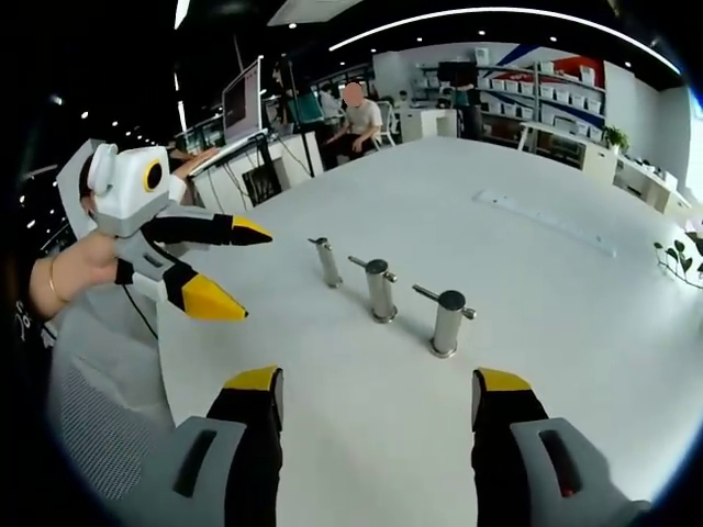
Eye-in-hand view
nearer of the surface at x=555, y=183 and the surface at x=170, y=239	The surface at x=170, y=239
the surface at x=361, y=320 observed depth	23.3 cm
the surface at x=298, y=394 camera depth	17.7 cm
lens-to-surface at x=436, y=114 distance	296.3 cm
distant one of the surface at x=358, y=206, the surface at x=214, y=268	The surface at x=358, y=206
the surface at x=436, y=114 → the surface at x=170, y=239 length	390.3 cm
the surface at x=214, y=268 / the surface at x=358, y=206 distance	29.2 cm
